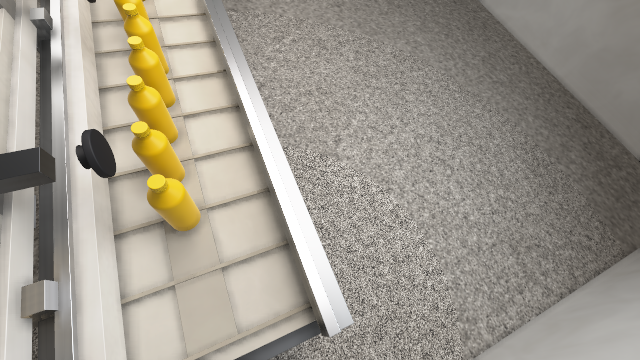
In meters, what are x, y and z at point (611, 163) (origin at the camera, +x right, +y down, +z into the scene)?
(3.159, -0.179, 2.886)

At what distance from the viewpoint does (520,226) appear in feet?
7.564

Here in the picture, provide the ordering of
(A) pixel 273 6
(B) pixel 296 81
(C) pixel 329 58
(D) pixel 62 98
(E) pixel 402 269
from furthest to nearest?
(A) pixel 273 6 → (C) pixel 329 58 → (B) pixel 296 81 → (E) pixel 402 269 → (D) pixel 62 98

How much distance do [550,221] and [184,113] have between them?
300.9 cm

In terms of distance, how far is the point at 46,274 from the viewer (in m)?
0.795

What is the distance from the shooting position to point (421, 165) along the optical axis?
2426mm

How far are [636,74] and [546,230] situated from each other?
2.138 metres

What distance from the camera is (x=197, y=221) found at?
102.5cm

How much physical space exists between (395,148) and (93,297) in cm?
226.0

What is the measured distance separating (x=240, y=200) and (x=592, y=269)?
9.578 ft

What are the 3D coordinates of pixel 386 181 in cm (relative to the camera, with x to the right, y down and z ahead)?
(57.0, 1.3, 228.2)

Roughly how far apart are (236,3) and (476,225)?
340.0 cm

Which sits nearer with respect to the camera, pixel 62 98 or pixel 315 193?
pixel 62 98

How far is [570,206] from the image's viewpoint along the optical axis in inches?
98.67

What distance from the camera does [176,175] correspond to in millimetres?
1053

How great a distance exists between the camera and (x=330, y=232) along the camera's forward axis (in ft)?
6.523

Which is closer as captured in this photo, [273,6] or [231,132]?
[231,132]

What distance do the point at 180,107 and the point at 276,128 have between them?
110.9cm

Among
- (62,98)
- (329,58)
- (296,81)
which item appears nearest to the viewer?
(62,98)

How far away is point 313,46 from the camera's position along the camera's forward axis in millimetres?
2930

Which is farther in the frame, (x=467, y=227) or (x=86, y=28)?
(x=467, y=227)

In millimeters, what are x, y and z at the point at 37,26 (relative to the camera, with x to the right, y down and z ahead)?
(-1210, -657, 1140)

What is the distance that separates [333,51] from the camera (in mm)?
2949
